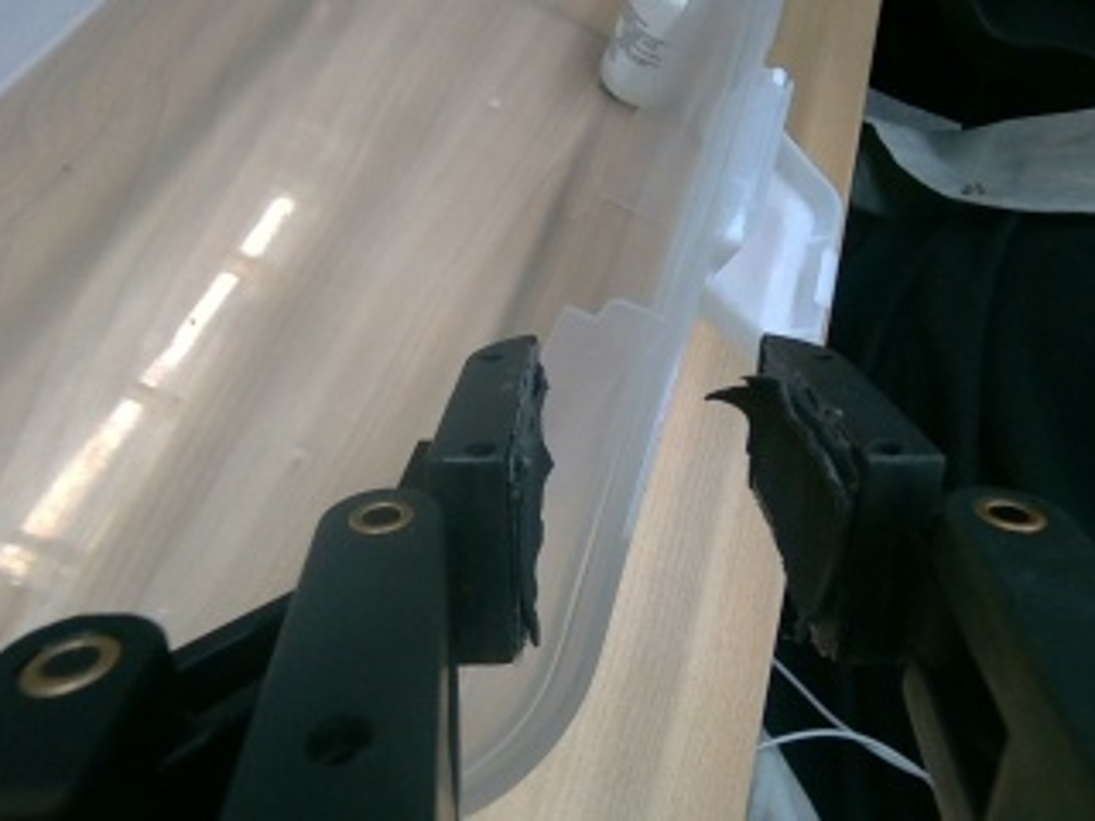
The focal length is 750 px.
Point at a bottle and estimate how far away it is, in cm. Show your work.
Pixel: (638, 53)
Opposite edges: (611, 41), (667, 55)
Span in the image = √((667 − 611)² + (55 − 41)²) = 58 px
True span ≈ 2.4 cm
Depth = focal length × true span / span in the image = 750 × 2.4 / 58 = 31.0 cm
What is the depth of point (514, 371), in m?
0.102
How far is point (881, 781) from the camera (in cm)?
26.2
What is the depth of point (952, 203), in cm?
38.5
